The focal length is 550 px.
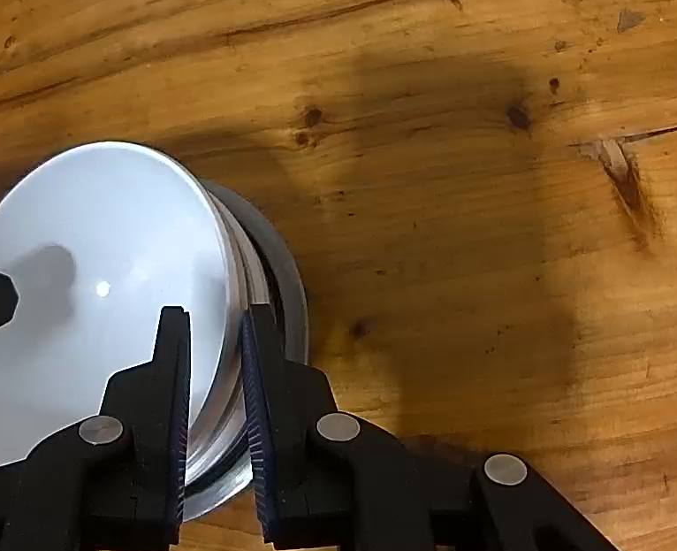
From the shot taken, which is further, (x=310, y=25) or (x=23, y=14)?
(x=23, y=14)

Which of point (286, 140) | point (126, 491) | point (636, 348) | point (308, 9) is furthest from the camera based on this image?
point (308, 9)

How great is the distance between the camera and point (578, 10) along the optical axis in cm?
21.4

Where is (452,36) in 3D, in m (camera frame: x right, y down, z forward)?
(0.056, -0.104, 0.227)

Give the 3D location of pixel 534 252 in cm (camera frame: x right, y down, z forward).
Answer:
(7.3, -0.6, 19.2)

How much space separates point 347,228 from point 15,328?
0.13m

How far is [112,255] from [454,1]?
0.19 m

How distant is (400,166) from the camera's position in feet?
0.71

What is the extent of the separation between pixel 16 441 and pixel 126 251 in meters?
0.07

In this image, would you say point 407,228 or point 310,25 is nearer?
point 407,228

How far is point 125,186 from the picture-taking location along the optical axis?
16.3 centimetres

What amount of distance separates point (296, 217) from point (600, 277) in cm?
12.3

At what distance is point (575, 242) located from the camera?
0.620 ft

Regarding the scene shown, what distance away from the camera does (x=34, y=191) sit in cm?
16.1

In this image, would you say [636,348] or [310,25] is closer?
[636,348]

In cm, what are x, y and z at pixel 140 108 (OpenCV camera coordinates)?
(-10.4, -8.8, 26.4)

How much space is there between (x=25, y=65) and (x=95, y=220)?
0.23m

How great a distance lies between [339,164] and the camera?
0.22 meters

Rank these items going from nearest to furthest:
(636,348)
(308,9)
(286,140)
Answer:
(636,348)
(286,140)
(308,9)

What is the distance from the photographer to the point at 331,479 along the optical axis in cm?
8.0

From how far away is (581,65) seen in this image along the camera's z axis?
207 millimetres

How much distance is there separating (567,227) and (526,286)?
0.089 feet

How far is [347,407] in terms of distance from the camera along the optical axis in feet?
0.63
